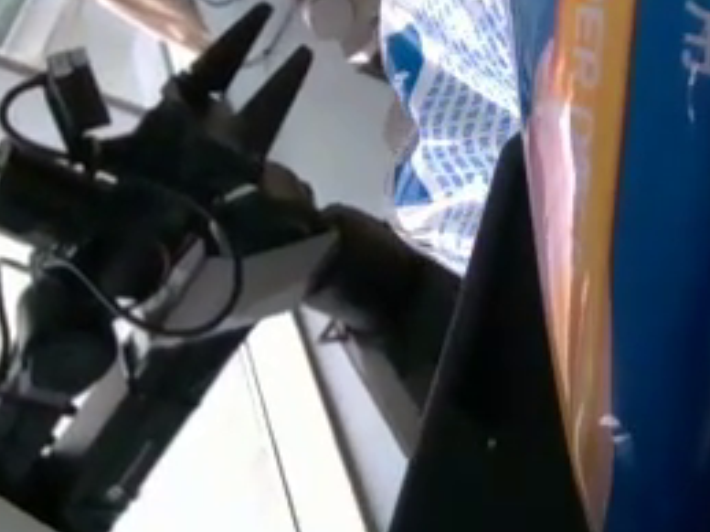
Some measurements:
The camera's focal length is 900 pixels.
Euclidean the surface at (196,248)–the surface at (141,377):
88 mm
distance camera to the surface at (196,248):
561 mm
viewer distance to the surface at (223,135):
555 mm
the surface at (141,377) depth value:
582 mm
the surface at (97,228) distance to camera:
550 mm
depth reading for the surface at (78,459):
597 mm
